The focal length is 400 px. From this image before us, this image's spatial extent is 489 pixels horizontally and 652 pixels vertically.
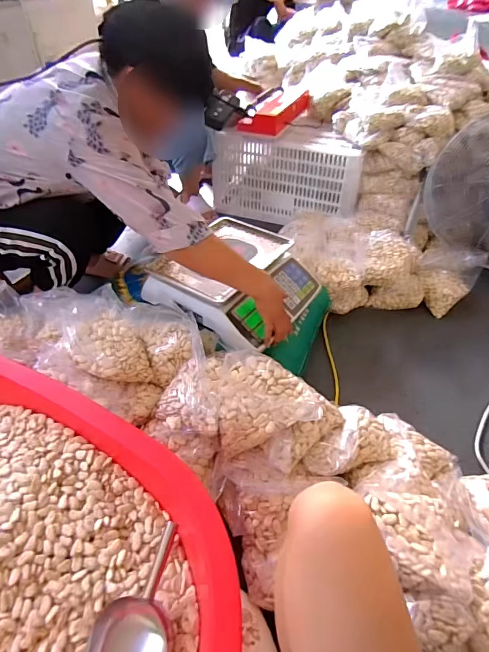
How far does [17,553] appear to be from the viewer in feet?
1.949

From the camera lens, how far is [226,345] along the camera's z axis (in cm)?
89.7

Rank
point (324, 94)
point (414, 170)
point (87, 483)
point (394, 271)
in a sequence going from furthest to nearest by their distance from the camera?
point (324, 94) → point (414, 170) → point (394, 271) → point (87, 483)

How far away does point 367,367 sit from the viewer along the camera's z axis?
3.546 ft

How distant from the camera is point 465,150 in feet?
4.206

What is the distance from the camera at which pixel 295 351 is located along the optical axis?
98.5 centimetres

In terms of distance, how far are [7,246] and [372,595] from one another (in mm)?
971

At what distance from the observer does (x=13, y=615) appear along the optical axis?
1.860ft

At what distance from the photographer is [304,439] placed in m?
0.720

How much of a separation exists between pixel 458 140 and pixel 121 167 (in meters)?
1.078

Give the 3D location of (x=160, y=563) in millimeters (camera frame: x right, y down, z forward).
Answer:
(-117, 330, 557)

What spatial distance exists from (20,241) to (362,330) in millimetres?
911

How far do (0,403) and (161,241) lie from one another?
0.457 metres

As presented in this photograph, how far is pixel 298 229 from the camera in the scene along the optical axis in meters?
1.340

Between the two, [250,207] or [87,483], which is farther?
[250,207]

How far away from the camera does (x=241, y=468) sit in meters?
0.708

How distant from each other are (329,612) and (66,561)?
41.3 centimetres

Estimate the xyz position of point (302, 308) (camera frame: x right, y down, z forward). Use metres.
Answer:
(0.147, -0.045, 1.010)

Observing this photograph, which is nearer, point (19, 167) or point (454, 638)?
point (454, 638)

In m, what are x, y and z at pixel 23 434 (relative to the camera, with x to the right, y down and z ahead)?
(-0.400, 0.196, 0.727)

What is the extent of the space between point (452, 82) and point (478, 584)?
149.0cm

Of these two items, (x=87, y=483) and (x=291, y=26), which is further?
(x=291, y=26)

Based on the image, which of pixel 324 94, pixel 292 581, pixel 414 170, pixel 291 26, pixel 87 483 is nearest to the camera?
pixel 292 581
